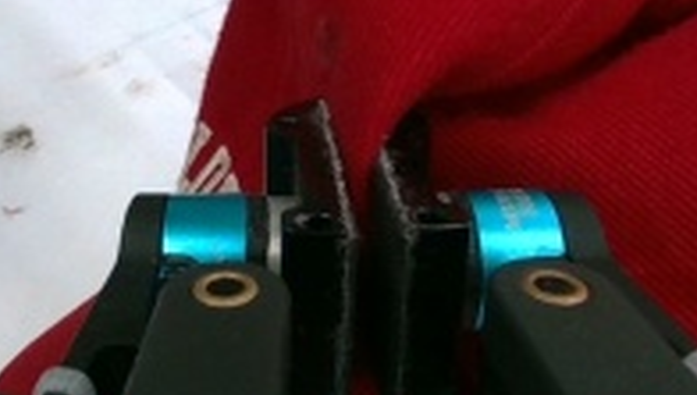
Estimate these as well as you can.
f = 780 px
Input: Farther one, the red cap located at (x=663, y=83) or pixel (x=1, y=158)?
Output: Pixel (x=1, y=158)
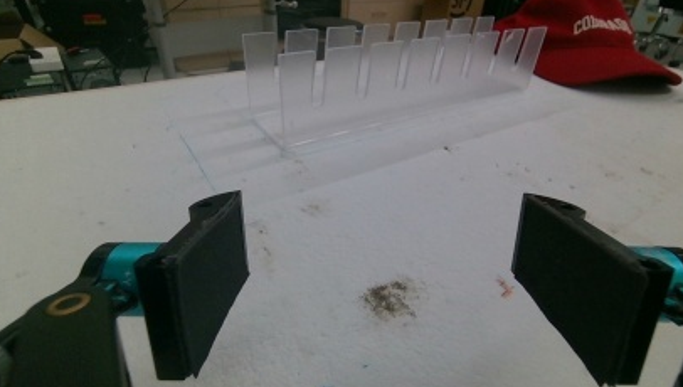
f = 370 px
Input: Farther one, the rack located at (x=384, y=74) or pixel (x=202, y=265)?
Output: The rack located at (x=384, y=74)
